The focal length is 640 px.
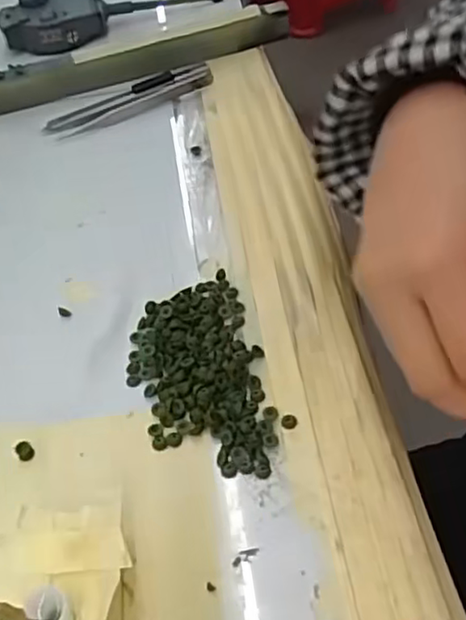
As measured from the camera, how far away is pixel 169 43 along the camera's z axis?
487 millimetres

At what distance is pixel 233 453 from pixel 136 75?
0.336m

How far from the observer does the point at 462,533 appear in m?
0.400

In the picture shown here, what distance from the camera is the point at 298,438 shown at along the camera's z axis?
28.9cm

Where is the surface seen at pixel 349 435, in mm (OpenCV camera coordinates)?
(52, 57, 288)

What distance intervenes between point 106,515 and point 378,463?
11.8 cm

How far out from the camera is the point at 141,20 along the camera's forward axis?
0.572m

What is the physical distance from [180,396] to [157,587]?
86mm

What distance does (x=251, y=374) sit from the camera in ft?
1.026

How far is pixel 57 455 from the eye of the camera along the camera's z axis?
29.2cm

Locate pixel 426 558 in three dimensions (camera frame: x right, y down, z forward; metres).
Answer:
(0.076, 0.098, 0.252)

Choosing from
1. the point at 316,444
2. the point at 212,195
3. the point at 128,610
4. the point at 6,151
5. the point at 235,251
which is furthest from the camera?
the point at 6,151

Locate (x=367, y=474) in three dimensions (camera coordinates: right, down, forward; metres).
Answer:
(0.058, 0.071, 0.275)

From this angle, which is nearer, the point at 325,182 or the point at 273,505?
the point at 273,505

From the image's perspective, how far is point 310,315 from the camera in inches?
13.03

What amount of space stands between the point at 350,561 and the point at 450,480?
17.3cm

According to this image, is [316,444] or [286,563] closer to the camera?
[286,563]

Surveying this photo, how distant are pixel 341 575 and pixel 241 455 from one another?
6.5cm

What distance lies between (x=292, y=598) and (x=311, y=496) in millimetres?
42

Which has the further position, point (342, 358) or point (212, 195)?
point (212, 195)

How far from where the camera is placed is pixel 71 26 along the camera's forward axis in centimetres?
52.2

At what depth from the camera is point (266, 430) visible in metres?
0.291

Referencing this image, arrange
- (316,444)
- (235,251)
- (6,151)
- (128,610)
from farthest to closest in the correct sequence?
(6,151)
(235,251)
(316,444)
(128,610)
